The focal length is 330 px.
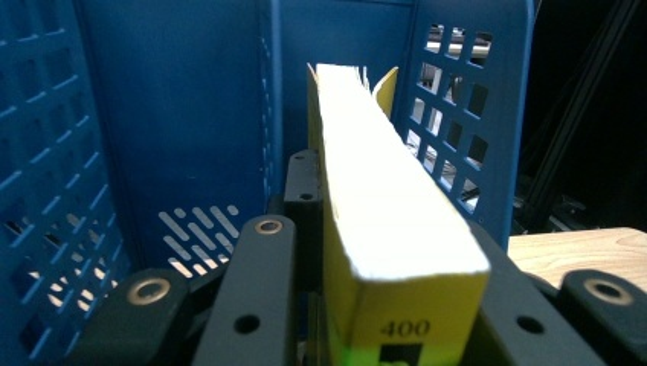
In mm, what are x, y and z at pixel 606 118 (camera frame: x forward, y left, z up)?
(1237, -1066, 245)

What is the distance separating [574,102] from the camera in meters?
1.258

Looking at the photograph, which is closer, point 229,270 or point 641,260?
point 229,270

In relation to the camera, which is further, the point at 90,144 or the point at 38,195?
the point at 90,144

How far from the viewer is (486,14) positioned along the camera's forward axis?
0.124 meters

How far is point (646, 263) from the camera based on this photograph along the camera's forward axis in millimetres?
410

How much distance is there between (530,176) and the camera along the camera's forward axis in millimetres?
1571

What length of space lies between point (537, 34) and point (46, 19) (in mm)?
1627

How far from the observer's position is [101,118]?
6.48 inches

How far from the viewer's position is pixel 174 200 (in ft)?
0.664

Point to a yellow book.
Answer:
[388, 221]

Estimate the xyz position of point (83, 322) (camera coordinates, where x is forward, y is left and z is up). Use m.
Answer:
(0.141, 0.103, -0.060)

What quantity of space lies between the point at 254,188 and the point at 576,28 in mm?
1544

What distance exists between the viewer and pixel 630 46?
1.111 metres

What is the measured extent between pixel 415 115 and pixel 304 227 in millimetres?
132

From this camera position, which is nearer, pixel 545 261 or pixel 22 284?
pixel 22 284

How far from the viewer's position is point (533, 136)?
152.6cm

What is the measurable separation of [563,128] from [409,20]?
4.787ft
